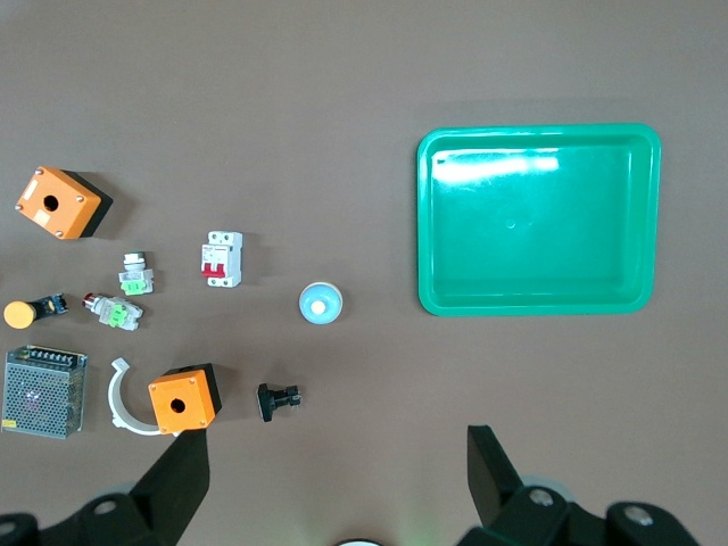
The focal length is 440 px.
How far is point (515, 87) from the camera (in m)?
0.62
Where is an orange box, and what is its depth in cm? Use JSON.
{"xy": [61, 201], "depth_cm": 59.4}
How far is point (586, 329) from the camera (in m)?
0.66
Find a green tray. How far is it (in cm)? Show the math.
Pixel: (537, 216)
Opposite edges: (417, 222), (656, 218)
Size in the image = sqrt((656 - 417)^2 + (222 - 218)^2) = 239 px
True size ≈ 33.3 cm
Depth = focal length * true size / size in the image = 440 * 33.3 / 239 = 61.3 cm
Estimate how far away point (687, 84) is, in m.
0.61
